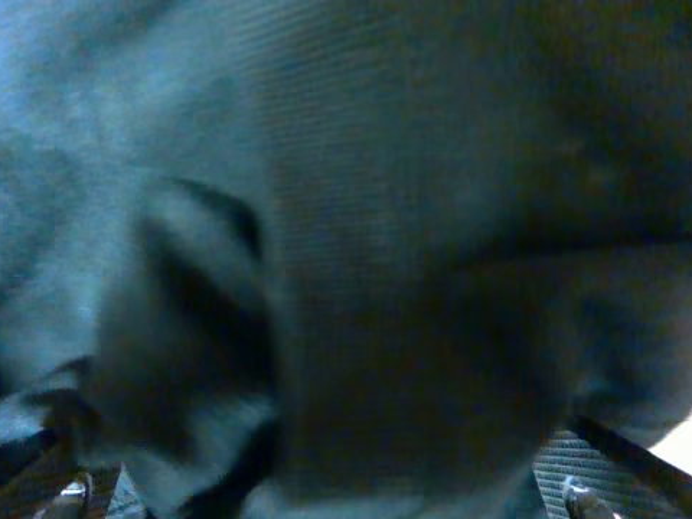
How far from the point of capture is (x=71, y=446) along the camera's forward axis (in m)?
0.075

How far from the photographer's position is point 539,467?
0.094m

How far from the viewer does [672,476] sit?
0.065 metres

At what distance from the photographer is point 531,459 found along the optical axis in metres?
0.097

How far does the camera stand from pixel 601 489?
0.074m

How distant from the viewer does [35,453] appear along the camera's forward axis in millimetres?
68

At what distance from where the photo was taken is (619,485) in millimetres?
70

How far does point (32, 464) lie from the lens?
0.065 metres

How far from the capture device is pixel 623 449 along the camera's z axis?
7.2 centimetres
